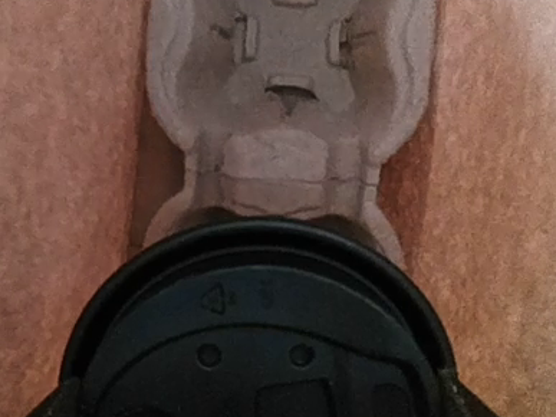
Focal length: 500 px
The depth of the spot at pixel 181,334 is 3.2in.
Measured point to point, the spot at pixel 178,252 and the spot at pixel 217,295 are 0.4in apart.
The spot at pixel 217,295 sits 3.3in from the camera.
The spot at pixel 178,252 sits 3.5in from the camera.
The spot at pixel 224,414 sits 3.1in from the camera.
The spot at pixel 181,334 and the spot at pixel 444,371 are 2.0in apart.
